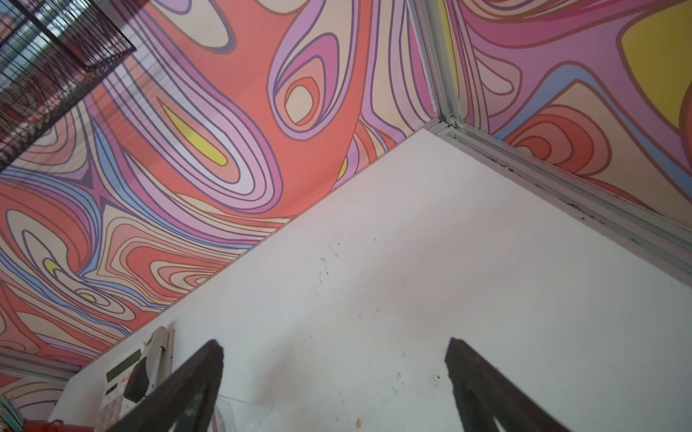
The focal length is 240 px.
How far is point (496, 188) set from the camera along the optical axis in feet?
1.183

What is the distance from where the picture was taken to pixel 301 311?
1.310 feet

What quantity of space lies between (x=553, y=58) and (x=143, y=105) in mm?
603

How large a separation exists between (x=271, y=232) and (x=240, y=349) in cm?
26.8

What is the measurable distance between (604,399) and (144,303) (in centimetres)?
85.7

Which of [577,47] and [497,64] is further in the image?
[497,64]

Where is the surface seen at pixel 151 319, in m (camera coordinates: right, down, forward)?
(-0.510, 0.271, 0.679)

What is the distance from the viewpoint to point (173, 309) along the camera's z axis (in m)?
0.611

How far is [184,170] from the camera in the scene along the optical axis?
50.5 cm

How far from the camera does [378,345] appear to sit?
30.3cm

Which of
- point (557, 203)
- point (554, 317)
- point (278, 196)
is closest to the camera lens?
point (554, 317)

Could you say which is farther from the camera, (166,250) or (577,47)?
(166,250)

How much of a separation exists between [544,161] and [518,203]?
0.091 meters

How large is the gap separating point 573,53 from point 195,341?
701 millimetres

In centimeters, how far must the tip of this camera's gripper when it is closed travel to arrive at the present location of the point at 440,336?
23.1

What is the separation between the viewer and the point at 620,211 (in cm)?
27.5

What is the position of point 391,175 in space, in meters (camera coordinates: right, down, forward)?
(0.117, -0.077, 0.495)

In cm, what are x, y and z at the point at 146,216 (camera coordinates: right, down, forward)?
(-41.2, 0.1, 53.4)

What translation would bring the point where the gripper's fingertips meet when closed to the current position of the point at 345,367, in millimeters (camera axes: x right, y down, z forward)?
(14, 130, 213)

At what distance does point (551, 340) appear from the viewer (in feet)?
0.746

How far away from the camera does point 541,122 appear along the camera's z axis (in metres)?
0.326

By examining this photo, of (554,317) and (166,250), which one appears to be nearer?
(554,317)

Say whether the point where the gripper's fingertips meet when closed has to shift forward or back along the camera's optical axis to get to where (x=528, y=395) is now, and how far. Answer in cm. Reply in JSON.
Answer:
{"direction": "forward", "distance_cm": 11.9}

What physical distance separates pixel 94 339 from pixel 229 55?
79.7cm

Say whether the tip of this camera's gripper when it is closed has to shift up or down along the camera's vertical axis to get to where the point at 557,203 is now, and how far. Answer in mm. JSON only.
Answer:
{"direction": "up", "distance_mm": 65}

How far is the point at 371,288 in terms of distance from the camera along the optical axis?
14.09 inches

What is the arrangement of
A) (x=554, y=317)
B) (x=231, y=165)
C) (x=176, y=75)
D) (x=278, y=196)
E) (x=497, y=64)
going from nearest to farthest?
(x=554, y=317) < (x=497, y=64) < (x=176, y=75) < (x=231, y=165) < (x=278, y=196)
